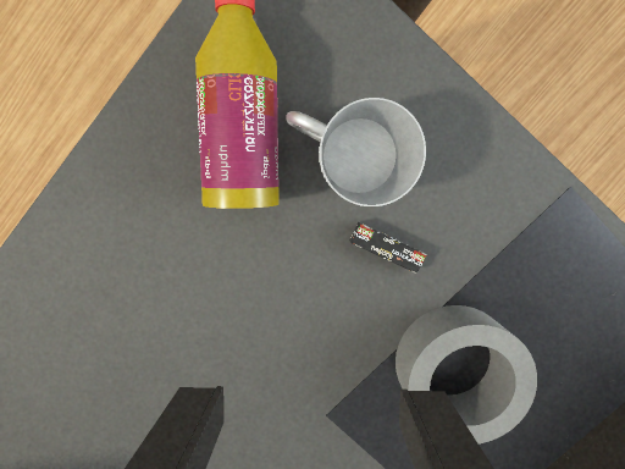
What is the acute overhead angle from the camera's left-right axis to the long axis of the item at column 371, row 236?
about 25°
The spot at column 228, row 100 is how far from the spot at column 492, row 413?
about 348mm
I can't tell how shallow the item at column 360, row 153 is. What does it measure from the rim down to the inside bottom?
about 66mm
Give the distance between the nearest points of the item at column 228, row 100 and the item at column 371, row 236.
about 74mm
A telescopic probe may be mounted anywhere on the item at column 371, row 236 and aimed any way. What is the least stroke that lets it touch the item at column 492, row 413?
about 46mm
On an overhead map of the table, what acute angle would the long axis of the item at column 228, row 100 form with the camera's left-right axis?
about 90°
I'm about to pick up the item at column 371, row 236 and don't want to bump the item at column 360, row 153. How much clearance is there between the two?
about 24mm
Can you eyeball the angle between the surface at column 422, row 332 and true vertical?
about 0°
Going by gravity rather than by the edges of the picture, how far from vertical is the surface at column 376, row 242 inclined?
about 90°
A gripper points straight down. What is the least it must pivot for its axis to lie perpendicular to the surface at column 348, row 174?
about 0°
